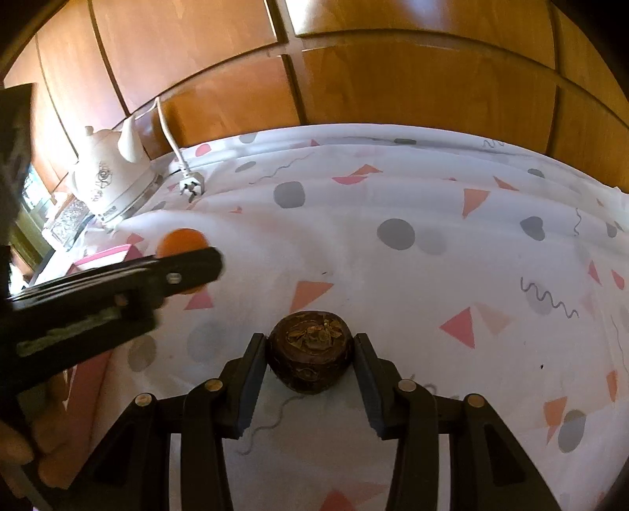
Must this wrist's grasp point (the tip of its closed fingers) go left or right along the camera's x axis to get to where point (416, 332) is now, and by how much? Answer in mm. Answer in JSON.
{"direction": "right", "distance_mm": 61}

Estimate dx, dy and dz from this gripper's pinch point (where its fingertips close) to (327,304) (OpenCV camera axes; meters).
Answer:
(0.010, -0.017, 0.022)

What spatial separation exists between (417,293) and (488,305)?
5.2 cm

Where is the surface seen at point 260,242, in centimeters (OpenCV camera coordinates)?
(-4.0, -2.6, 19.4)

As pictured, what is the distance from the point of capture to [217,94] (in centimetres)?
28.4

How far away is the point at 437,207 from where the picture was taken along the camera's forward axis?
0.567ft

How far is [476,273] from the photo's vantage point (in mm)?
141

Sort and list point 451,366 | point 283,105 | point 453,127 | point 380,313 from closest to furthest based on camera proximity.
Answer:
point 451,366, point 380,313, point 453,127, point 283,105

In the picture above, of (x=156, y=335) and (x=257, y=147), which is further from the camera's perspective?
(x=257, y=147)

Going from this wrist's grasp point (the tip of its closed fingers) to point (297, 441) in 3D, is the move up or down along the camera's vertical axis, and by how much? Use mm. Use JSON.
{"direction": "down", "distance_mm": 48}

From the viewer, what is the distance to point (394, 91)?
23.0 cm

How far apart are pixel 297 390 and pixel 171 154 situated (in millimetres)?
465

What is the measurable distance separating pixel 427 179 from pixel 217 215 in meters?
0.20

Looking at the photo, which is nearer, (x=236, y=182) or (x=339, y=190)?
(x=339, y=190)

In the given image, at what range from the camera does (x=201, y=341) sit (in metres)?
0.15

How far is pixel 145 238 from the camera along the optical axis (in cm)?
24.2

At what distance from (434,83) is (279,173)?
0.23 meters

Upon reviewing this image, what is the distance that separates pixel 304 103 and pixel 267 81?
6.5 cm

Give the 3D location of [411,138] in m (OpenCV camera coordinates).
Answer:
(0.132, -0.175, 0.257)

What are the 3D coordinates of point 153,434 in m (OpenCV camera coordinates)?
(-0.048, 0.049, 0.050)

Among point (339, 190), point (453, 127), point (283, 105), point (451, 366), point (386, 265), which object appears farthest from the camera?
point (283, 105)

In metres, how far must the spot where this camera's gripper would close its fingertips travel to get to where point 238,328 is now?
0.05

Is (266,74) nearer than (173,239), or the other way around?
(173,239)

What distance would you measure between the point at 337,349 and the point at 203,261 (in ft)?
0.26

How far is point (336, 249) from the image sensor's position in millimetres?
177

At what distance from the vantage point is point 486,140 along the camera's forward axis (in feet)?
0.70

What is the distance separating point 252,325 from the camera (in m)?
0.15
